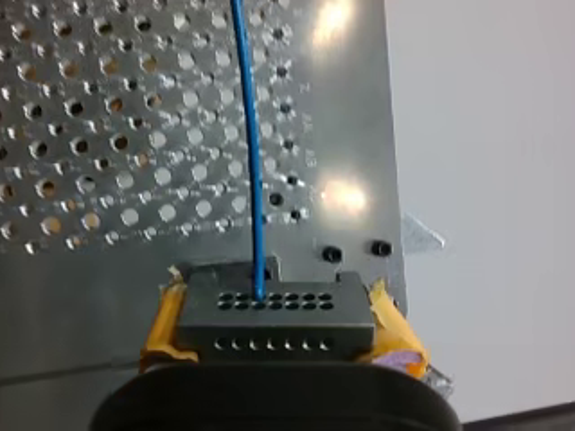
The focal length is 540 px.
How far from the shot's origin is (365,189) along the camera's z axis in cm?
31.1

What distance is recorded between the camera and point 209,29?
0.288 metres

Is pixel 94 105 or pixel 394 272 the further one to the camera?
pixel 394 272

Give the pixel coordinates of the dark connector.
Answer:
[277,316]

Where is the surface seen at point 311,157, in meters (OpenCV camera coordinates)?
(0.013, -0.033, 0.303)

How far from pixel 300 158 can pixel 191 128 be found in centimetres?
6.2

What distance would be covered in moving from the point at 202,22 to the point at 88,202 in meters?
0.112

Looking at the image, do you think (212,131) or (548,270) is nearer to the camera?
(212,131)

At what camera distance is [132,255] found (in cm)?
28.7

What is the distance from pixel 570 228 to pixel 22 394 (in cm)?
35.6

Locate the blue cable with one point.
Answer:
(254,153)

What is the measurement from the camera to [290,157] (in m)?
0.301

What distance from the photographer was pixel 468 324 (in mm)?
367

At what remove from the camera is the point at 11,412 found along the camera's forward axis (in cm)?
28.0

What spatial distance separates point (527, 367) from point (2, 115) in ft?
1.200

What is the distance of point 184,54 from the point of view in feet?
0.944

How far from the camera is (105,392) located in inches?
11.37

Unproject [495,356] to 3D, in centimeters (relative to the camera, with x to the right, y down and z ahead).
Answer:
(14.2, 9.7, 37.6)
